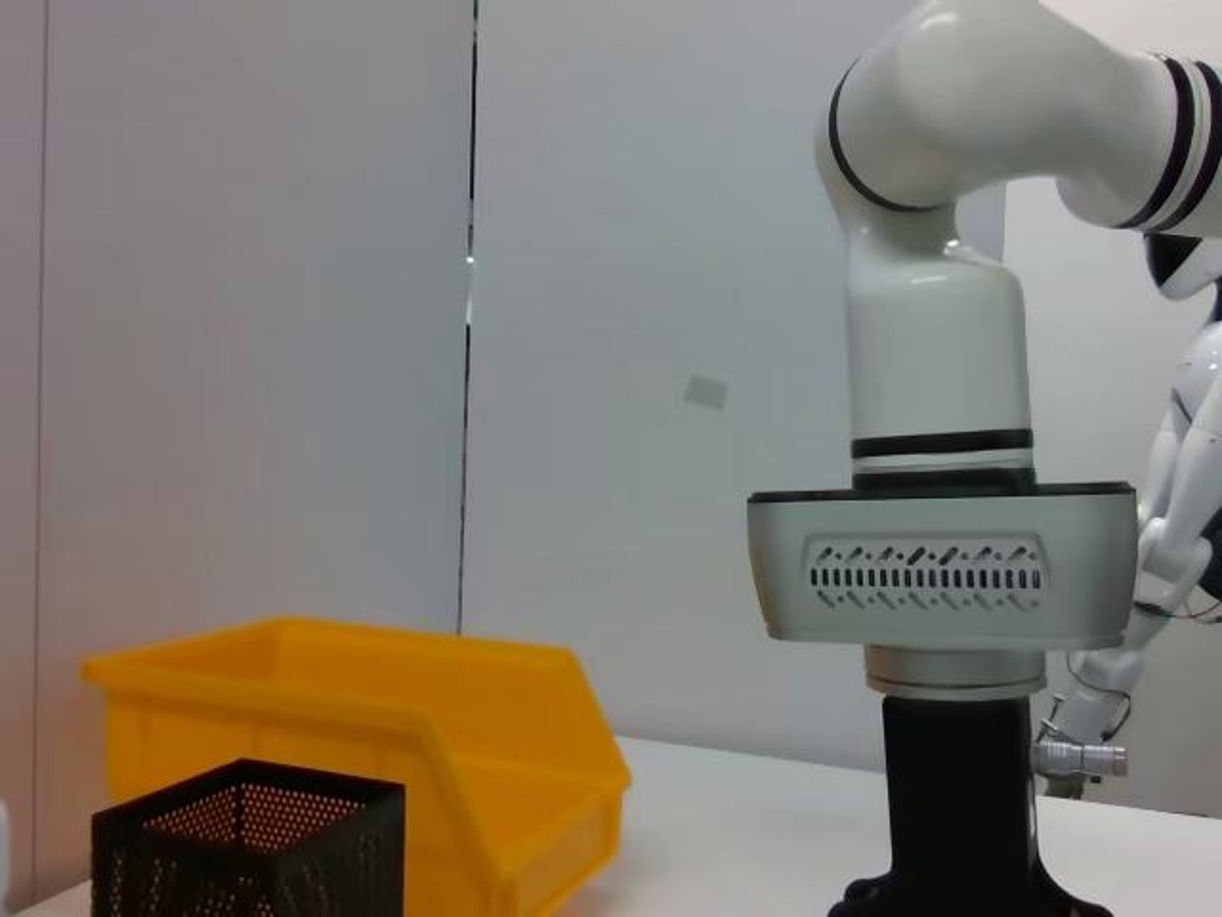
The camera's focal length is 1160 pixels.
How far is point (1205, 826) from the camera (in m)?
0.715
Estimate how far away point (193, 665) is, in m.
0.579
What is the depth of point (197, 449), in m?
0.654
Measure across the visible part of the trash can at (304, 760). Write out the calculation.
Physical size: about 23.9 cm
Edges: (105, 738), (623, 797)
Apparent size = sqrt((623 - 105)^2 + (797 - 738)^2) = 521 px
